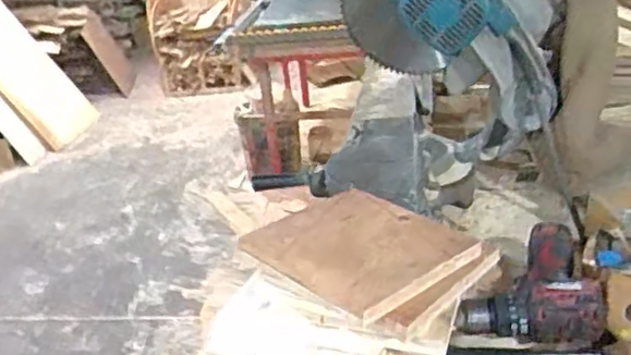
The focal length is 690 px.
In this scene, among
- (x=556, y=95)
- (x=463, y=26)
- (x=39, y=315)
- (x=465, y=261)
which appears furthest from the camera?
(x=39, y=315)

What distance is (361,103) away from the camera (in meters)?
1.507

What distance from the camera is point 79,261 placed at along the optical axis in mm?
2412

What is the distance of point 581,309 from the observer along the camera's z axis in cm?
67.7

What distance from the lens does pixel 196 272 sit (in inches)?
89.44

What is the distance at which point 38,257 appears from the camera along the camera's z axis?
2447mm

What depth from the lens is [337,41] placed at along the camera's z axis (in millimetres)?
2247

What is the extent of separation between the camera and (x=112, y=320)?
2.102 meters

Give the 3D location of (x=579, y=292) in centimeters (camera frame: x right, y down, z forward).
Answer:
(26.1, 11.4, 68.1)

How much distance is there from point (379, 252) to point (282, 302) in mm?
106

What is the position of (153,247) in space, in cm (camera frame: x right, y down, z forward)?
(-57.2, 24.8, 244.6)

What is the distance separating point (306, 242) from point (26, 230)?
2226mm

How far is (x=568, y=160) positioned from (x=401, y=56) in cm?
26.8

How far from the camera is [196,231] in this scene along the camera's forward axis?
8.105ft

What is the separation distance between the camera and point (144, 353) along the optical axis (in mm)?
1944

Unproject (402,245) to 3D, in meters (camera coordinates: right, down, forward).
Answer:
(0.082, 0.064, 0.649)

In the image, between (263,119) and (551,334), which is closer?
(551,334)

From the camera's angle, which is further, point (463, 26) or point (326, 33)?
point (326, 33)

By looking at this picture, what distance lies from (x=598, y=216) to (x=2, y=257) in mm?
2161

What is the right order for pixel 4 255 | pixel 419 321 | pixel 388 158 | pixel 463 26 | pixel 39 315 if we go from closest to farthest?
pixel 419 321 < pixel 463 26 < pixel 388 158 < pixel 39 315 < pixel 4 255

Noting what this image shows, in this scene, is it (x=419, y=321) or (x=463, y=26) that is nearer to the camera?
(x=419, y=321)

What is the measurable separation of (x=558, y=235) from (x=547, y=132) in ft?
0.634

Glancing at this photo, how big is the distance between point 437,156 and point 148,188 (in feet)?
6.715
